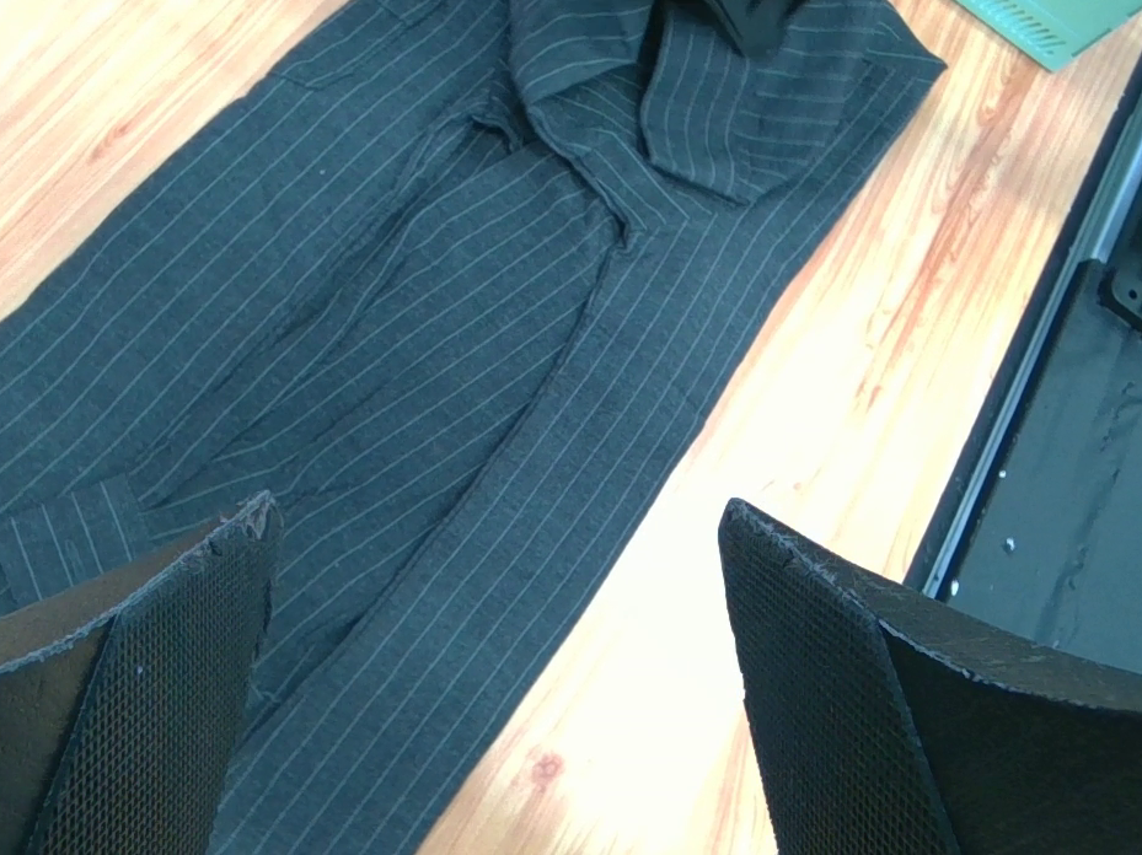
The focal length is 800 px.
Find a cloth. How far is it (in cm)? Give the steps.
Position in the image: (406, 316)
Opposite edges: (147, 181), (577, 615)
Apparent span = √((577 − 147)² + (615 − 181)²) = 611 px
True span ≈ 27.4 cm
Depth = focal length × true span ÷ apparent span = 800 × 27.4 ÷ 611 = 35.9 cm
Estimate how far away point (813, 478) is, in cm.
41.0
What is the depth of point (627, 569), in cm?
38.0
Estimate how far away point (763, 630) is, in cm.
12.4
